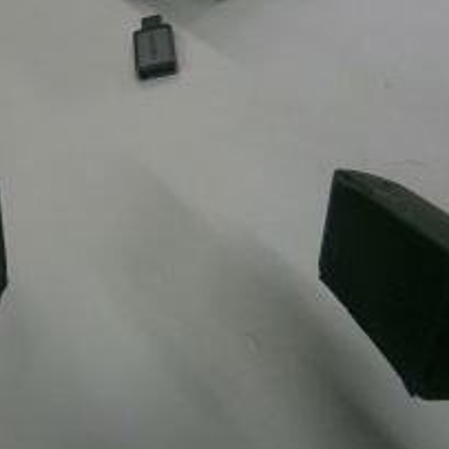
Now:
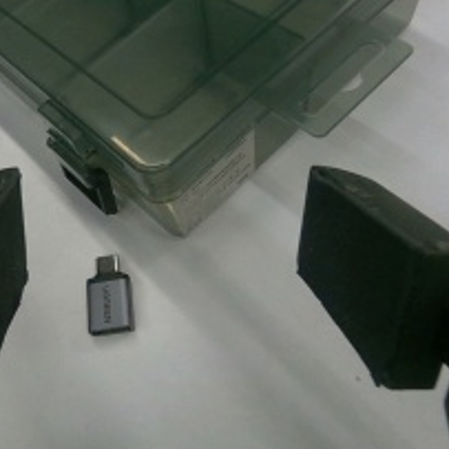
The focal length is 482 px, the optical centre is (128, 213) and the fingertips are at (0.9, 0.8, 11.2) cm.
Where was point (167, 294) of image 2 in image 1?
[208, 44]
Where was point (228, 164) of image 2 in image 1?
out of view
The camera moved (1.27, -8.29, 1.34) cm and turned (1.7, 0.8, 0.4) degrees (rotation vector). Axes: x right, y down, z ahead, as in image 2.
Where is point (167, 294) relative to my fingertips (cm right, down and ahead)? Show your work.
Match in image 1: (208, 44)
Lens distortion: small
Without the rotation = (208, 44) rotated by (-1.7, -0.8, -0.4) degrees = (199, 60)
Disparity in y = 60 - 294 = -234 px
Pixels from centre = 60 - 213 = -153 px
Depth = (focal length * move down - pixels from centre * move ahead) / disparity = (482 * (-8.29) - (-153) * 1.34) / (-234) = (-3995.78 - (-205.02)) / (-234) = -3790.76 / (-234) = 16.2 cm
Right of the camera = (x - centre x) * depth / focal length = (167 - 128) * 16.2 / 482 = 1.3 cm
Down from the camera = (y - centre y) * depth / focal length = (294 - 213) * 16.2 / 482 = 2.7 cm
From the fingertips = (right, down, depth) - fingertips = (1.3, 2.7, 16.2) - (0.9, 0.8, 11.2) = (0.4, 1.9, 5.0) cm
Would the fingertips close on that exact spot? no
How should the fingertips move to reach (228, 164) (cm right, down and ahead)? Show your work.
Match in image 1: out of view, so can't triangulate
Depth ≈ 15.4 cm
Right of the camera = (x - centre x) * depth / focal length = (228 - 128) * 15.4 / 482 = 3.2 cm
Down from the camera = (y - centre y) * depth / focal length = (164 - 213) * 15.4 / 482 = -1.6 cm
From the fingertips = (right, down, depth) - fingertips = (3.2, -1.6, 15.4) - (0.9, 0.8, 11.2) = (2.3, -2.4, 4.2) cm
Would the fingertips close on that exact spot? no
